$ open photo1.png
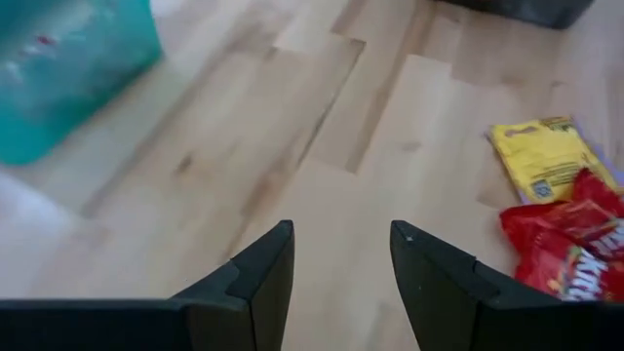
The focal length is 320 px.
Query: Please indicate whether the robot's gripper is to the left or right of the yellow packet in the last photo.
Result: left
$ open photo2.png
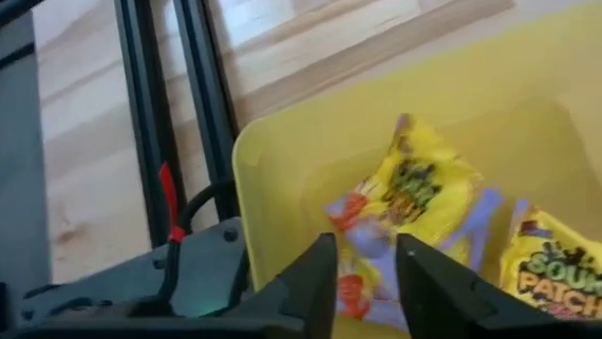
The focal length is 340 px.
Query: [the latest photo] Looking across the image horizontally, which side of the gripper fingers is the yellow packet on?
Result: right
